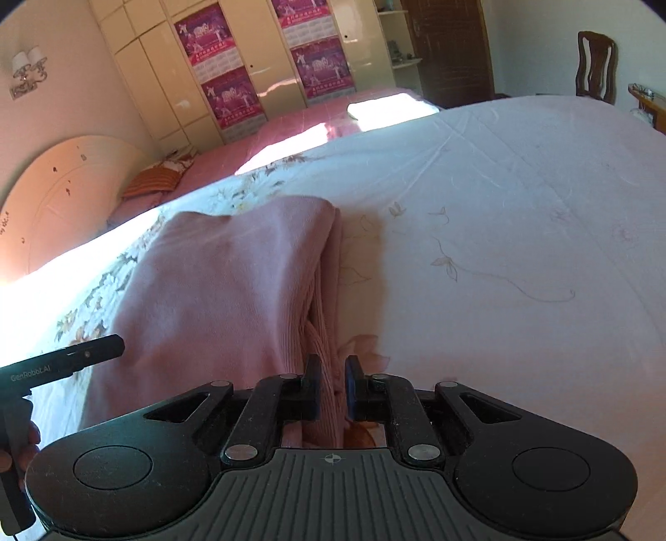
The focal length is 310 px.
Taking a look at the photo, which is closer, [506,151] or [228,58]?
[506,151]

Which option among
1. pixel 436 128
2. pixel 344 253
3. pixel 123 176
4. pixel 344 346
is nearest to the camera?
pixel 344 346

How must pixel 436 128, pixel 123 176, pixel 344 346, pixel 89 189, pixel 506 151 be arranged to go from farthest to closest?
1. pixel 123 176
2. pixel 89 189
3. pixel 436 128
4. pixel 506 151
5. pixel 344 346

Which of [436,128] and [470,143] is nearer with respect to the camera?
[470,143]

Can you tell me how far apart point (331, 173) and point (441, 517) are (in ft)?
1.39

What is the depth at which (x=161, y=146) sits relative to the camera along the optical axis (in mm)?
2220

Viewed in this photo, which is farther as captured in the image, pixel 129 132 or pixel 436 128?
pixel 129 132

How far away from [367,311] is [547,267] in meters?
0.15

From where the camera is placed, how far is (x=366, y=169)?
1.282 feet

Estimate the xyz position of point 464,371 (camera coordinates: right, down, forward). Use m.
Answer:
(0.085, 0.054, 0.183)

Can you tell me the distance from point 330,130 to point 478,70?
235.5 centimetres

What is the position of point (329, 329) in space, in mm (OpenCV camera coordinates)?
(-3, 31, 232)

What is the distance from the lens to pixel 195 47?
1.69 m

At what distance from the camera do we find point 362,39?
1.84m

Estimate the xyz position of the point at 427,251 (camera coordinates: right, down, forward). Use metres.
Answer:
(0.083, -0.032, 0.264)

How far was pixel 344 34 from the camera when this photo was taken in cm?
180.0

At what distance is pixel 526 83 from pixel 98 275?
3.35 metres

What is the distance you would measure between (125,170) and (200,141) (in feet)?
2.50

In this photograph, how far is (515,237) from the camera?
0.24 metres

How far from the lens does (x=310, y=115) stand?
5.395ft

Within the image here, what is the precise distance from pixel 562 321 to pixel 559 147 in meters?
0.29

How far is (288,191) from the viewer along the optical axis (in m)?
0.42

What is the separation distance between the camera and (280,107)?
218.4cm
